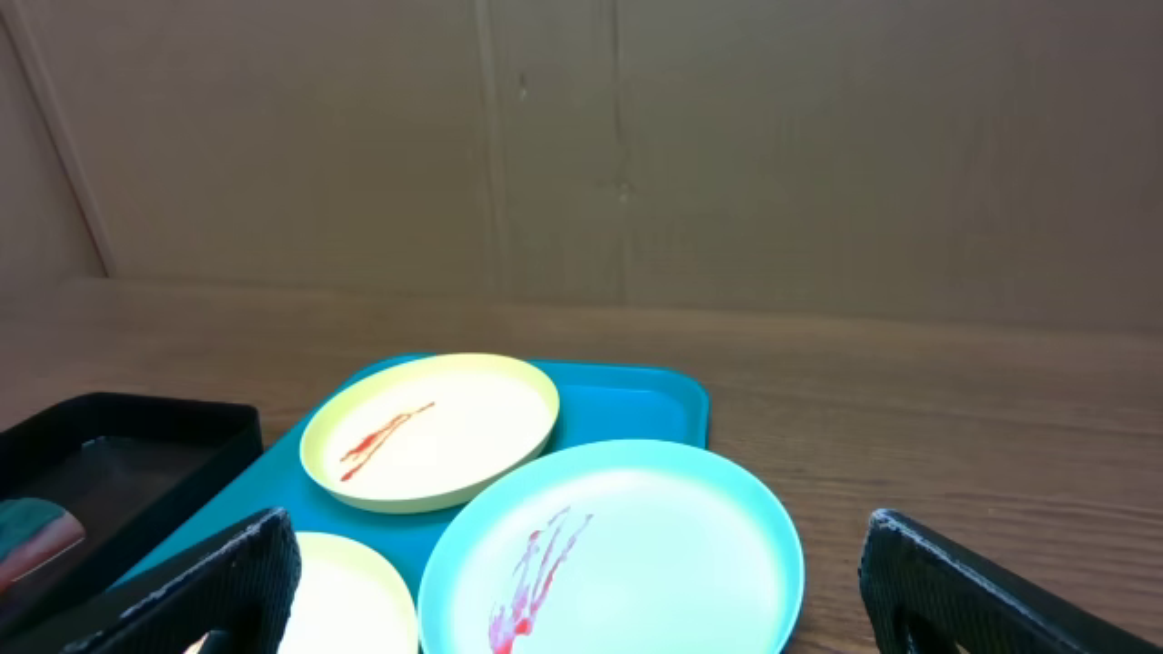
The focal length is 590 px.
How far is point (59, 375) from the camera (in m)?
0.60
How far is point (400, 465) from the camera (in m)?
0.41
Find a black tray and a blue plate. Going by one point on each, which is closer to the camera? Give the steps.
Black tray: at (128, 456), depth ≈ 45.1 cm
Blue plate: at (624, 553), depth ≈ 32.5 cm
Compare the depths: 32.5 < 45.1
Closer: blue plate
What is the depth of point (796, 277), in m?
0.59
